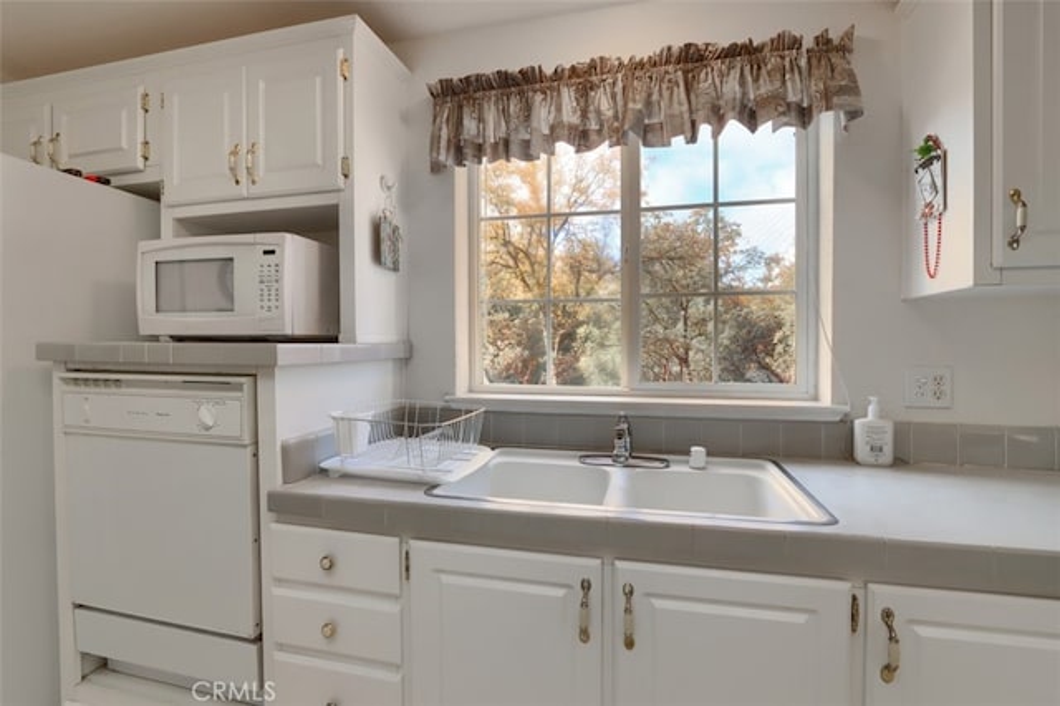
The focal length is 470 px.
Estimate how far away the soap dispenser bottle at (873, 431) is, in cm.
139.6
